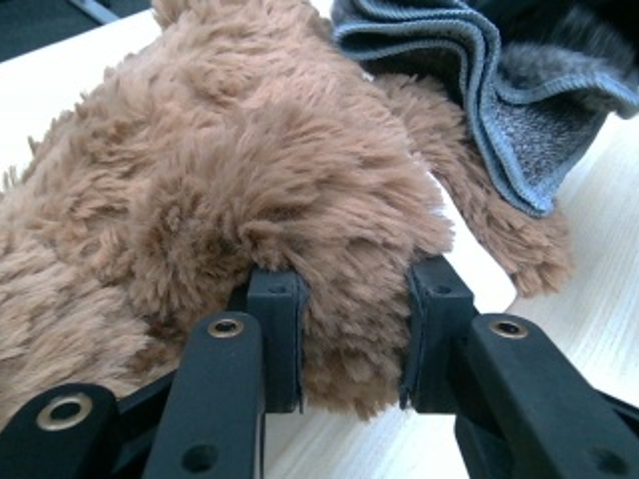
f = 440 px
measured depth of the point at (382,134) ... 106 mm
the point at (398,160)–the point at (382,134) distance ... 9 mm
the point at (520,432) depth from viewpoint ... 55 mm
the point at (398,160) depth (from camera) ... 101 mm
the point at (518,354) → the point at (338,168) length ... 50 mm
